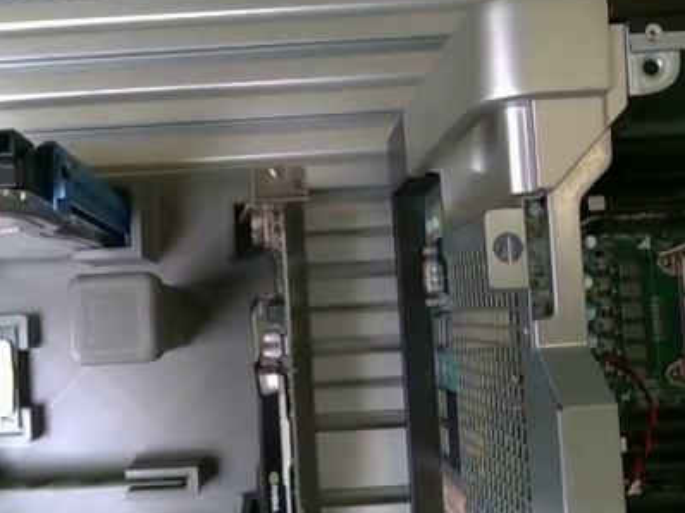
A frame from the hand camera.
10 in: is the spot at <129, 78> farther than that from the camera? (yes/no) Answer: Yes.
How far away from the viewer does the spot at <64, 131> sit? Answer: 0.356 m or so.
